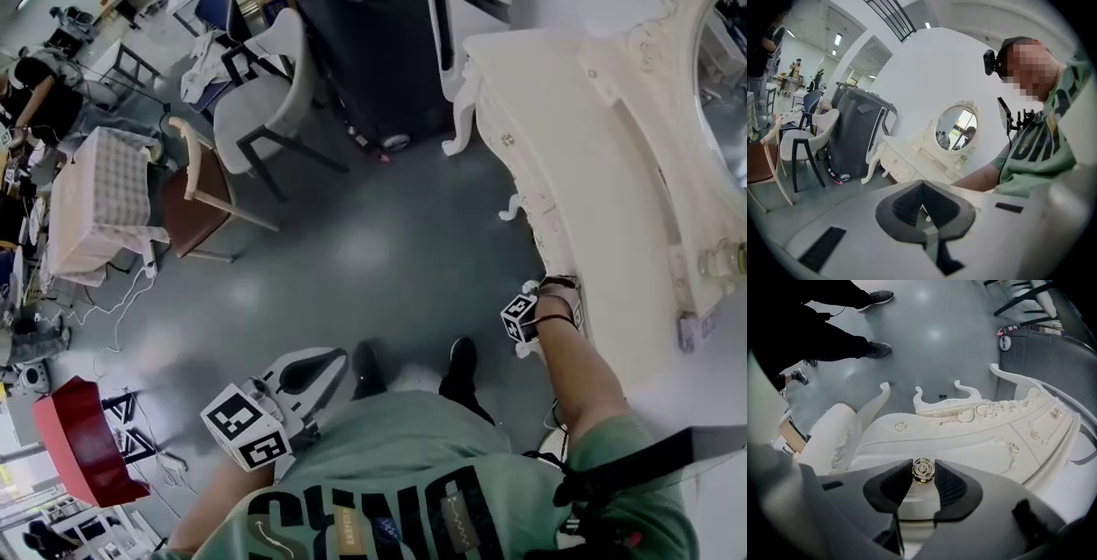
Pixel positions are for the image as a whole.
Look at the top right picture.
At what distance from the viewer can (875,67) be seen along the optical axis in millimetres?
3229

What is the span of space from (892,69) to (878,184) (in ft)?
7.710

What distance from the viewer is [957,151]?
34.73 inches

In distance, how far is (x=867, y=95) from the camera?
633 millimetres

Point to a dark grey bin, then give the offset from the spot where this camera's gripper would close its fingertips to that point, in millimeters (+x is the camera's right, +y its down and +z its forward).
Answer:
(859, 132), offset (-630, -125, 604)

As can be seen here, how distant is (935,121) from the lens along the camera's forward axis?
100.9 centimetres

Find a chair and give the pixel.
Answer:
[807,139]

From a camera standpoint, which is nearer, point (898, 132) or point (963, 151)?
point (963, 151)

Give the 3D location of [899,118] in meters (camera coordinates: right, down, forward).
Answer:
(-0.350, -0.330, 1.262)

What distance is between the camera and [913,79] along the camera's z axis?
3.969 ft

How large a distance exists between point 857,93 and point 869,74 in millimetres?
5996

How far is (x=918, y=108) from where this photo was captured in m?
1.128

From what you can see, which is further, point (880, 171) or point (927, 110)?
point (880, 171)

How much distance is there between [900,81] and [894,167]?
4.868ft

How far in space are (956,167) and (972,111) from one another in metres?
0.655

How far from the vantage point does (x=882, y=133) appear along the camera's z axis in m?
0.972

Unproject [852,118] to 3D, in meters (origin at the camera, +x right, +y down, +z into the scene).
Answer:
(-0.615, -0.187, 0.605)

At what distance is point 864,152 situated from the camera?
0.885 metres

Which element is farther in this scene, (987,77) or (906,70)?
(906,70)
